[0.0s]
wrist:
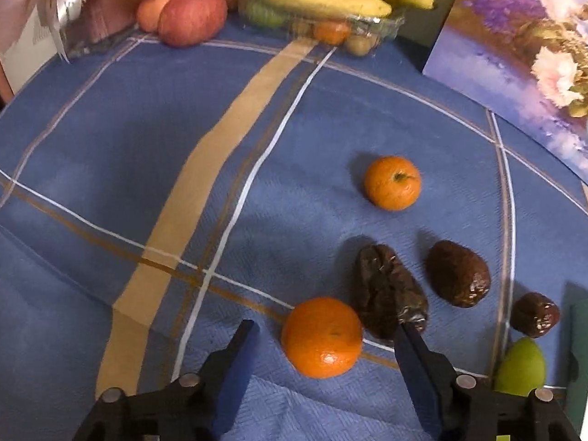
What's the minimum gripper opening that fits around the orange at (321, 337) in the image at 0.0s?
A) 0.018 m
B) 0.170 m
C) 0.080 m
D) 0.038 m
D)
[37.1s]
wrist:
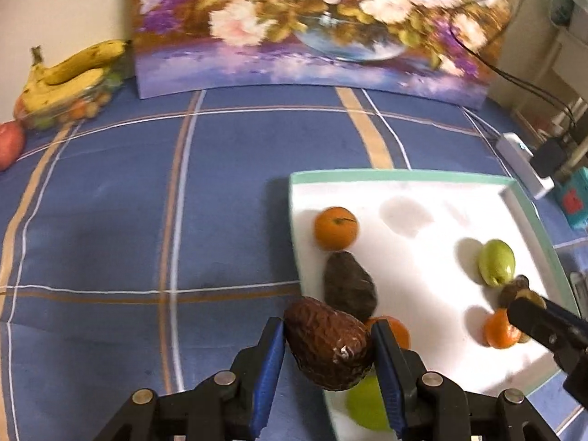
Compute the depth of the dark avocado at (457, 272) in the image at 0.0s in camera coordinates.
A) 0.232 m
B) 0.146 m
B)
